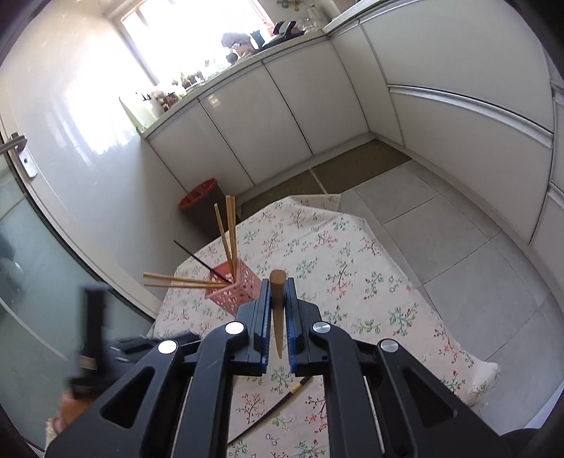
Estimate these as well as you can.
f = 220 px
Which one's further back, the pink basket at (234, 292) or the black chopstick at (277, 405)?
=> The pink basket is further away.
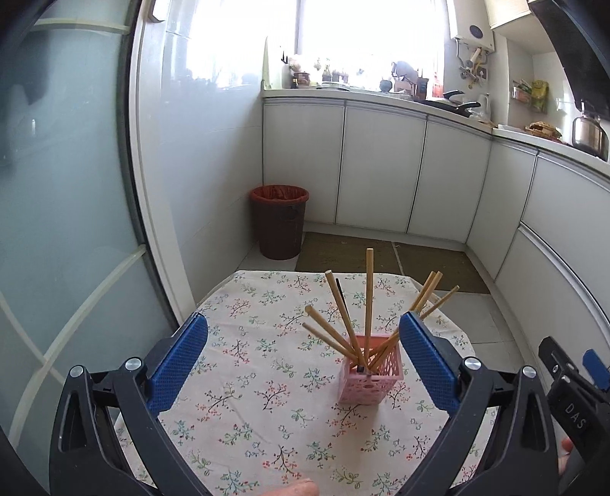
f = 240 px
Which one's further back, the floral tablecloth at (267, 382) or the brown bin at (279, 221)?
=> The brown bin is further away.
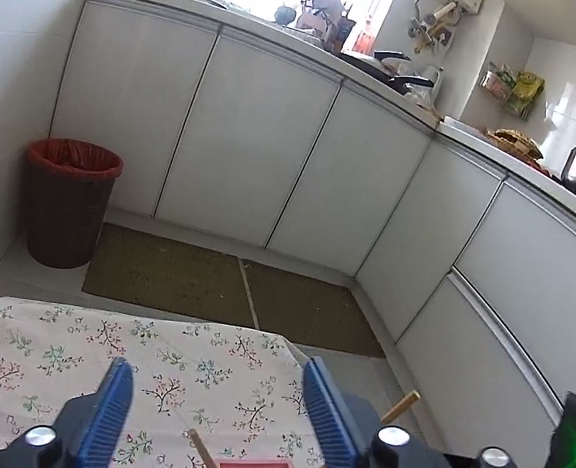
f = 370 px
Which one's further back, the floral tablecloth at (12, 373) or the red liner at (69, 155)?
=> The red liner is further away.
